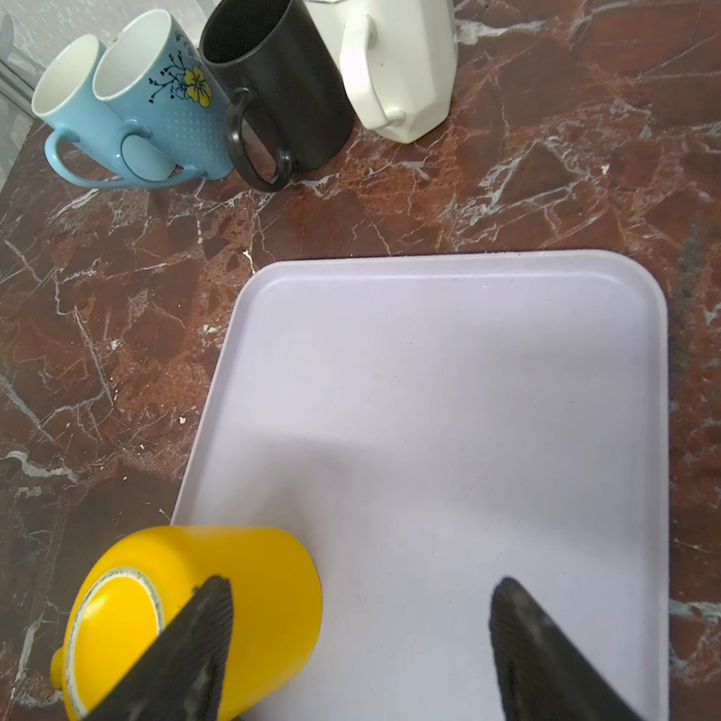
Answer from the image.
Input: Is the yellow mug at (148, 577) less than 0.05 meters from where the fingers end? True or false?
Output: false
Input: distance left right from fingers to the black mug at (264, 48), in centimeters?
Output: 5.4 to the left
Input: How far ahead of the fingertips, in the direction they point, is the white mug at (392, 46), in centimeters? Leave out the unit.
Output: 22.5
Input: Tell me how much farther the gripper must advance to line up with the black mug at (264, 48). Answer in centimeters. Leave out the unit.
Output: 25.4
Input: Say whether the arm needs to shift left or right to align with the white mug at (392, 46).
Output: right
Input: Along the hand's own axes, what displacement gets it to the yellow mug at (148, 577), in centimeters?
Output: 8.0 to the left, 5.6 down, 4.7 forward
